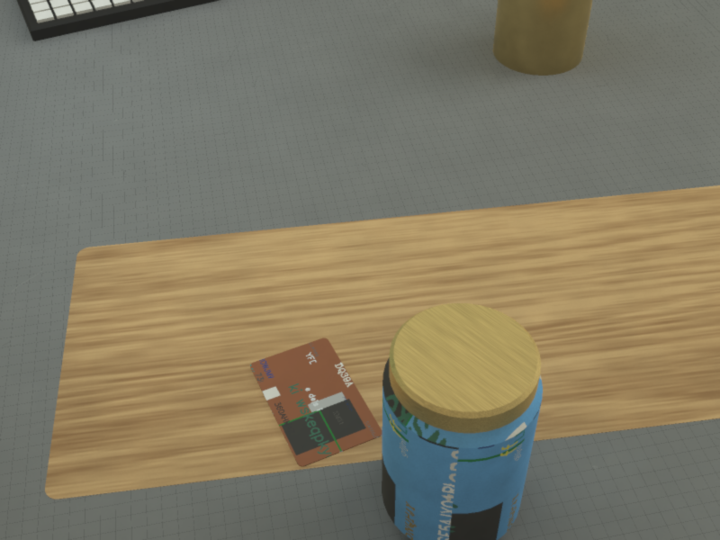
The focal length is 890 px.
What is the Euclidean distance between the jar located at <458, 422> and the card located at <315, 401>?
Close to 16.8 cm.

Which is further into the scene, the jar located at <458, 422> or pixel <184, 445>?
My answer is pixel <184, 445>.

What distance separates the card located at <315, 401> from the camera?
I'd estimate 54.7 cm.

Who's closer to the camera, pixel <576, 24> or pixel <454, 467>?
The closer one is pixel <454, 467>.

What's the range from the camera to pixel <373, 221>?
67.0 cm, roughly.

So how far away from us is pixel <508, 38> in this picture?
Estimated at 80.7 cm.

